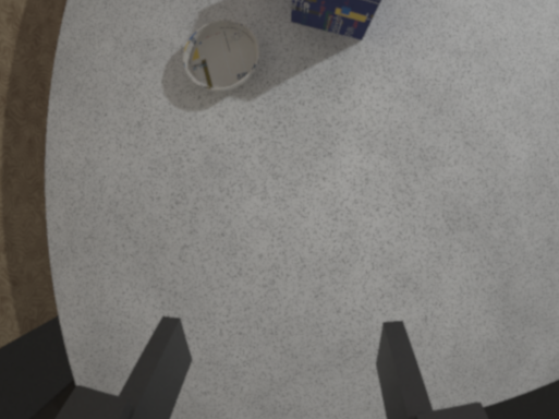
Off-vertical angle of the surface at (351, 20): 0 deg
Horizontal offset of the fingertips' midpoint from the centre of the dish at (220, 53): 6 inches
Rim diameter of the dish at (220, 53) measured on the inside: 2 inches
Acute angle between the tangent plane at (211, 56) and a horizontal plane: 0 deg
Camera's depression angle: 86 deg
